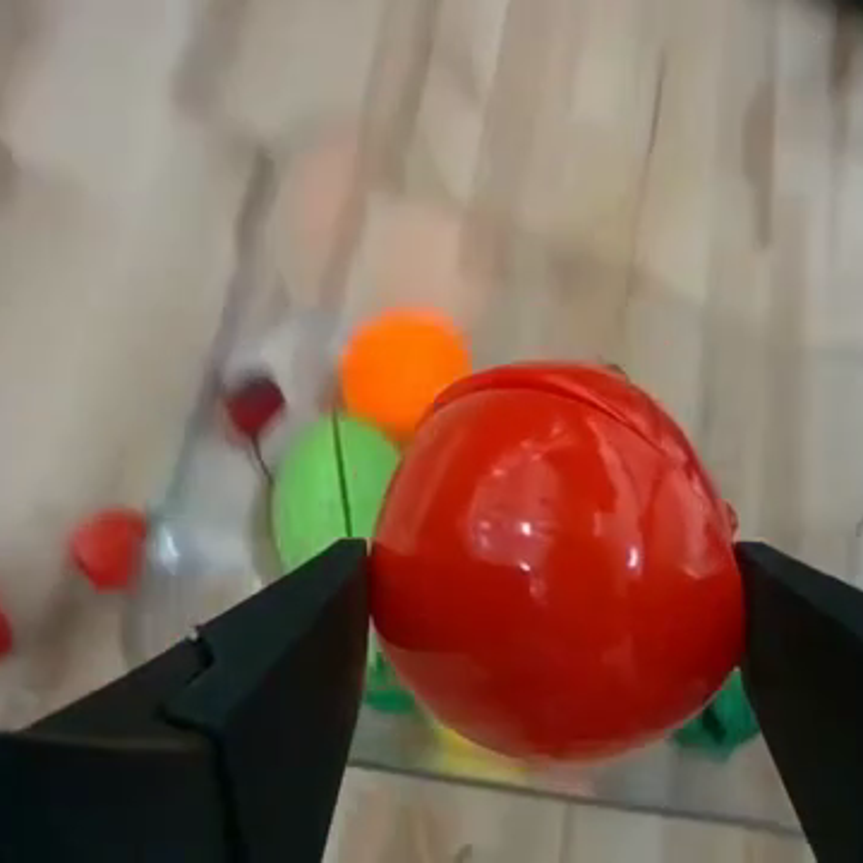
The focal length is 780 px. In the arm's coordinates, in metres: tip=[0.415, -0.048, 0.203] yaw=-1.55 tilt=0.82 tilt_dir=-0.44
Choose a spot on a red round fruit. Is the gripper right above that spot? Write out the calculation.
Red round fruit: pixel (559, 564)
Spot straight below the gripper: (550, 574)
Offset right in the picture: about -0.006 m
Offset up in the picture: about -0.002 m
Picture right, in the arm's axes = (cos(yaw), sin(yaw)) = (cos(-1.55), sin(-1.55)) = (0.021, -1.000)
Picture up, in the arm's axes = (-sin(yaw), cos(yaw)) = (1.000, 0.021)
Move = offset right * picture right + offset up * picture up = -0.006 * (0.021, -1.000) + (-0.002) * (1.000, 0.021) = (-0.002, 0.006) m
Goal = tip + move = (0.415, -0.048) + (-0.002, 0.006) = (0.413, -0.042) m
Length of the move = sqrt((-0.002)^2 + 0.006^2) = 0.006 m
Lined up (within 0.02 m)? 0.006 < 0.02, so yes
